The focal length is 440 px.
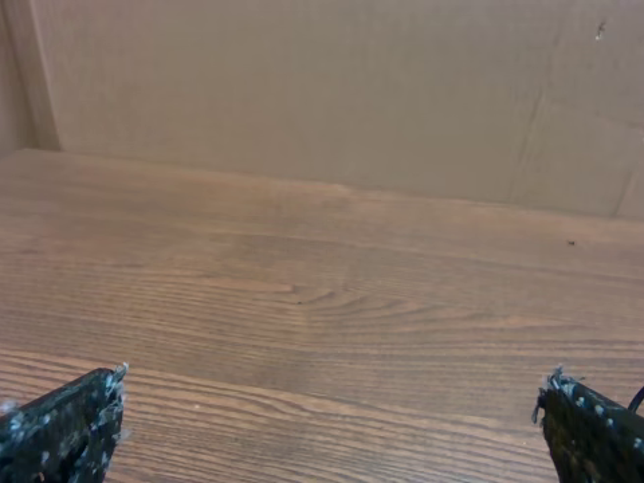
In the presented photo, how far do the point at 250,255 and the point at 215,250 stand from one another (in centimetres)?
3.8

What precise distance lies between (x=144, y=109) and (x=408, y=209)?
0.405 m

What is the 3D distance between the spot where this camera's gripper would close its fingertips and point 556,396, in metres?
0.046

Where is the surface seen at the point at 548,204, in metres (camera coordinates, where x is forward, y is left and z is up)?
(0.599, -0.318, 0.052)

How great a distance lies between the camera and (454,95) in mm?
555

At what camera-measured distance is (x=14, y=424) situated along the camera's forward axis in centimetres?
7.1

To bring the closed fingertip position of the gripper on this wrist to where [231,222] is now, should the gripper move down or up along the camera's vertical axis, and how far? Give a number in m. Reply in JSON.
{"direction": "up", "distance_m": 0.057}

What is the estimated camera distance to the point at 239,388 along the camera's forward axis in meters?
0.307

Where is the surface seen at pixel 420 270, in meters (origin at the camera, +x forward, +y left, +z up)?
(0.447, -0.102, -0.030)

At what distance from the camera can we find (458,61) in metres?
0.536

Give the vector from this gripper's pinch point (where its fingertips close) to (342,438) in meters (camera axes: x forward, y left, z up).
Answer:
(0.181, -0.010, -0.091)

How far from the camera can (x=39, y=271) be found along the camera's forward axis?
1.358 ft

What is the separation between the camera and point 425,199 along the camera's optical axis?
0.604m

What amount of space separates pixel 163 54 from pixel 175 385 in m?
0.471

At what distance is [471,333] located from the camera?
14.48 inches

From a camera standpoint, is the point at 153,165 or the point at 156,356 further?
the point at 153,165

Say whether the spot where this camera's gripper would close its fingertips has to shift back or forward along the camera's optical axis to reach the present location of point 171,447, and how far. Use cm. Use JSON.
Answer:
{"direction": "forward", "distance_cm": 17.1}

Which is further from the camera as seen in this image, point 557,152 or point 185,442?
point 557,152

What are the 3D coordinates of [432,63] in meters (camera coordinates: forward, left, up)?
(0.541, -0.139, 0.224)

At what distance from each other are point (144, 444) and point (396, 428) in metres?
0.157

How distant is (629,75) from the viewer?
509 mm

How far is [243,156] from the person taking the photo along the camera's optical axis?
0.643m

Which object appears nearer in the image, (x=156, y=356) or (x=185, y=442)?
(x=185, y=442)

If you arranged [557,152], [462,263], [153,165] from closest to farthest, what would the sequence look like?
[462,263]
[557,152]
[153,165]

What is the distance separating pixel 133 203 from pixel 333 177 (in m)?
0.268

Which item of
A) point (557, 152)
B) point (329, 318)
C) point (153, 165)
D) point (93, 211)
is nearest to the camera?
point (329, 318)

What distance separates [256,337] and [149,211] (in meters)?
0.261
